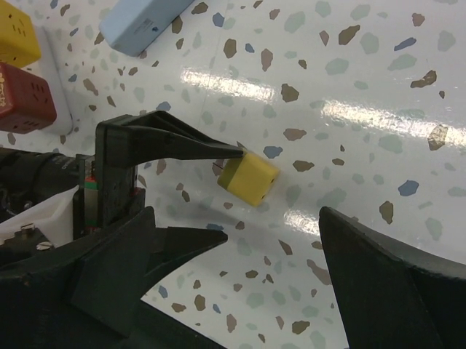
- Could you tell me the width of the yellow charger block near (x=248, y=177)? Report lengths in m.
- 0.046 m
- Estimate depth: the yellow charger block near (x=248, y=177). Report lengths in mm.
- 260 mm
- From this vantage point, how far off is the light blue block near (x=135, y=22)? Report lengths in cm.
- 28.0 cm
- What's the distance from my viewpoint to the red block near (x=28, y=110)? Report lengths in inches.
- 11.9 in
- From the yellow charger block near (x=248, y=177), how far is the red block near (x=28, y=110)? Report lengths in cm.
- 24.9 cm
